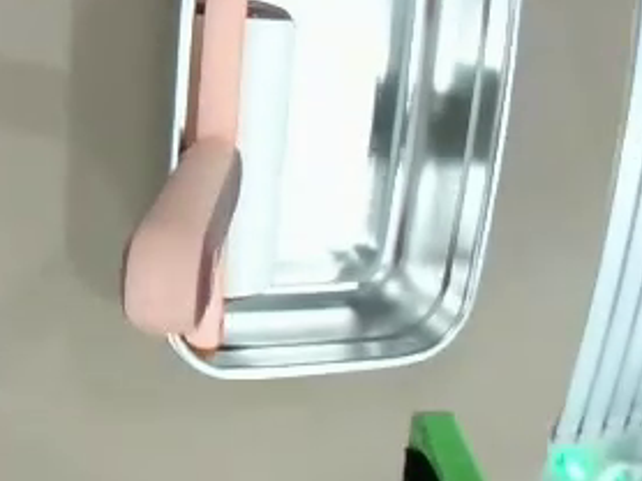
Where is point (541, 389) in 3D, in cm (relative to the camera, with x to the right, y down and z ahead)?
(12.3, 8.1, 44.9)

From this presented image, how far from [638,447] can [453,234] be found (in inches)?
19.32

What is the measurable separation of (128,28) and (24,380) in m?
0.149

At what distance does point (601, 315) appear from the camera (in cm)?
66.1

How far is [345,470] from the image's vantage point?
41.2cm

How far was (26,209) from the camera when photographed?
0.306 meters

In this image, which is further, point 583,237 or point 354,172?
point 583,237

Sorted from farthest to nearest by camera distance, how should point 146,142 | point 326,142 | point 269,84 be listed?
point 326,142 → point 146,142 → point 269,84

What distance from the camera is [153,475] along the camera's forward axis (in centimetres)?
36.8

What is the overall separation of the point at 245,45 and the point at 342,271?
0.129 m

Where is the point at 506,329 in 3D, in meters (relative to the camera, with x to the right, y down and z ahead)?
(0.096, 0.045, 0.424)

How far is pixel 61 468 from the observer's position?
0.347 metres

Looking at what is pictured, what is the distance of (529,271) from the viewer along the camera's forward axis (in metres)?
0.417

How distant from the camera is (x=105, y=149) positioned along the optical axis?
311 millimetres

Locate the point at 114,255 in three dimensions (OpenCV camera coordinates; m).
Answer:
(-0.082, 0.006, 0.326)

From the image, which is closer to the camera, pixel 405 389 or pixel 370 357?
pixel 370 357

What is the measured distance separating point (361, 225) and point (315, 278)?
0.031 m

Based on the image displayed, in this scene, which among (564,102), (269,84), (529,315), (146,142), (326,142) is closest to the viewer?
(269,84)

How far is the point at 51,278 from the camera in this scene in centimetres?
31.9

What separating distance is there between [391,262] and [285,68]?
0.116 meters

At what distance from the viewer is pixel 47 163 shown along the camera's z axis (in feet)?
0.996

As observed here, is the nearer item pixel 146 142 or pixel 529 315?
pixel 146 142
